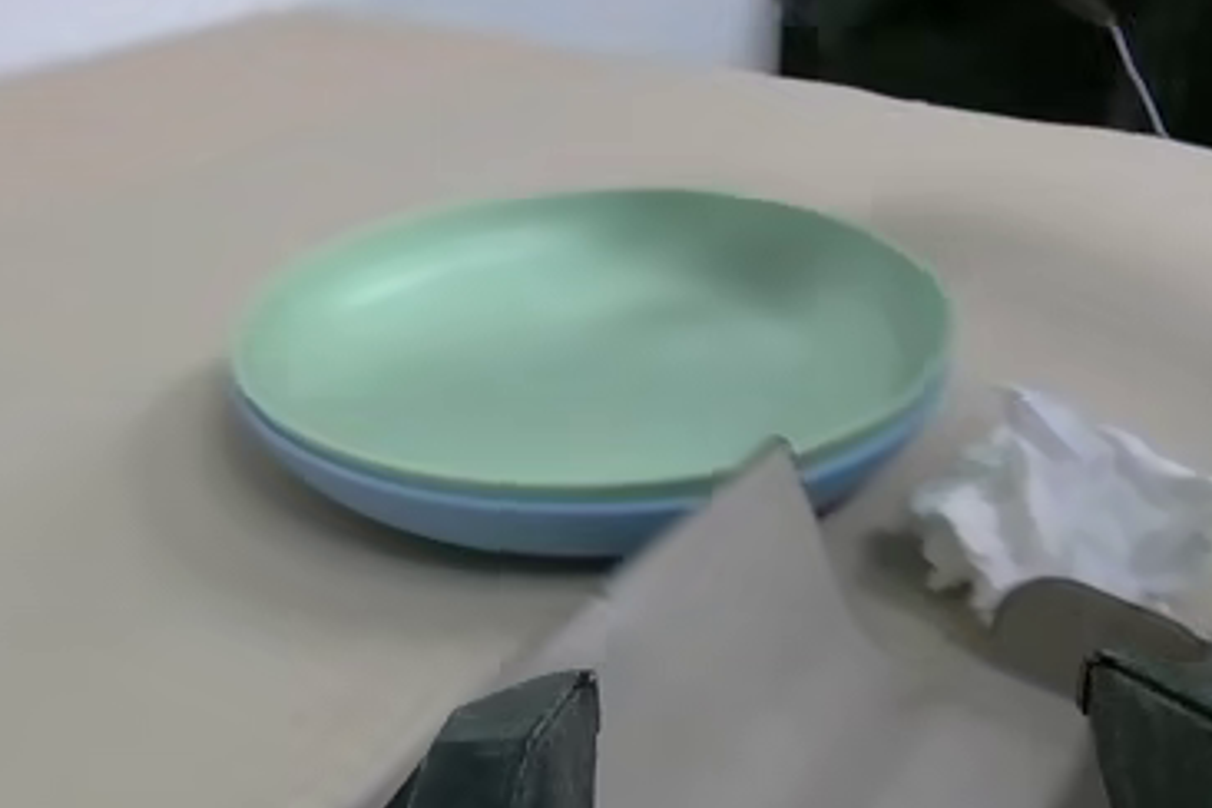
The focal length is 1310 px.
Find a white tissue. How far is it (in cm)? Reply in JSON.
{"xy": [1054, 498], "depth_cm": 28.9}
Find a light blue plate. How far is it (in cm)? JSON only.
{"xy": [471, 521], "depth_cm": 29.3}
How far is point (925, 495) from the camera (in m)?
0.296
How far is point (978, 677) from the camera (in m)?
0.274
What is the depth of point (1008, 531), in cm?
28.5
